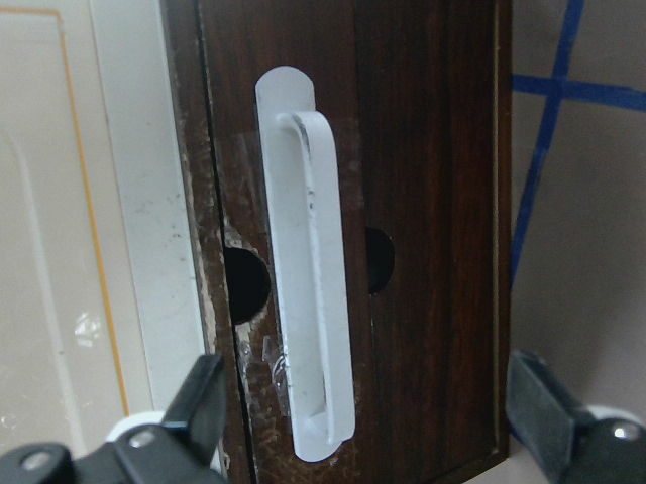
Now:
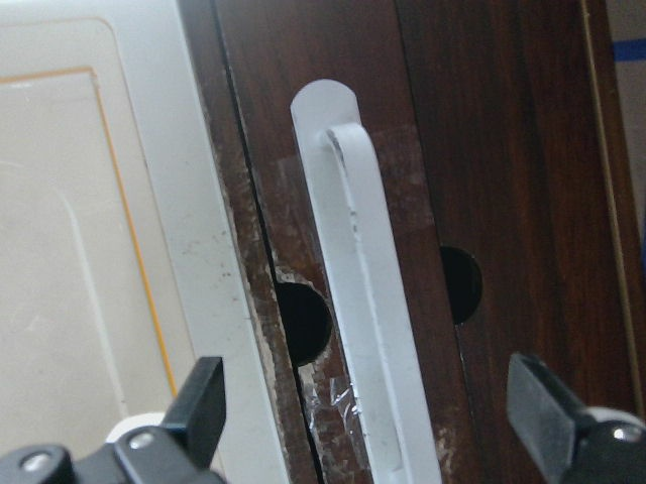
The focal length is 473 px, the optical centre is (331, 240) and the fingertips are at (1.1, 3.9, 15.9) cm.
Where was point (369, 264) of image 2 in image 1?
[320, 238]
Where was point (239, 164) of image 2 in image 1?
[202, 133]
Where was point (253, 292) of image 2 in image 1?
[203, 254]
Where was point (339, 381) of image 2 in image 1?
[272, 339]
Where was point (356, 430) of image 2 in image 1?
[282, 382]
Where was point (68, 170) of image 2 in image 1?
[23, 116]
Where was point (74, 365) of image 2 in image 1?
[11, 316]
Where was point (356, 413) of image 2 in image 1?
[284, 368]
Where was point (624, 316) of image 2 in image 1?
[493, 294]
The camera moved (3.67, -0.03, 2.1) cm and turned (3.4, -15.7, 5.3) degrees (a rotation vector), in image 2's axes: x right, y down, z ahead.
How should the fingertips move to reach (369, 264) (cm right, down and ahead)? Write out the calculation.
Match in image 1: (320, 238)
Lens distortion: small
With the camera's turn undone = (320, 238) rotated by (-3.4, 15.7, -5.3) degrees = (453, 262)
Shift in x = 453 - 369 = 84 px
Pixels from centre = 453 - 331 = 122 px
Depth = (focal length · move right - pixels from centre · move ahead) / shift = (473 · 3.67 - 122 · 2.1) / 84 = (1735.91 - 256.2) / 84 = 1479.71 / 84 = 17.6 cm
Right of the camera = (x - centre x) · depth / focal length = (369 - 331) · 17.6 / 473 = 1.4 cm
Down from the camera = (y - centre y) · depth / focal length = (264 - 240) · 17.6 / 473 = 0.9 cm
Offset = (right, down, depth) - fingertips = (1.4, 0.9, 17.6) - (1.1, 3.9, 15.9) = (0.3, -3.0, 1.7) cm
Is that point where the fingertips would close? no
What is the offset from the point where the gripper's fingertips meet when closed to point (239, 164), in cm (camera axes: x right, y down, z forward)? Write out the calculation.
Match in image 1: (202, 133)
Lens distortion: small
With the camera's turn undone = (202, 133) rotated by (-3.4, 15.7, -5.3) degrees = (328, 172)
Shift in x = 328 - 239 = 89 px
Pixels from centre = 328 - 331 = -3 px
Depth = (focal length · move right - pixels from centre · move ahead) / shift = (473 · 3.67 - (-3) · 2.1) / 89 = (1735.91 - (-6.3)) / 89 = 1742.21 / 89 = 19.6 cm
Right of the camera = (x - centre x) · depth / focal length = (239 - 331) · 19.6 / 473 = -3.8 cm
Down from the camera = (y - centre y) · depth / focal length = (164 - 240) · 19.6 / 473 = -3.1 cm
Offset = (right, down, depth) - fingertips = (-3.8, -3.1, 19.6) - (1.1, 3.9, 15.9) = (-4.9, -7.0, 3.7) cm
Is that point where the fingertips would close? no
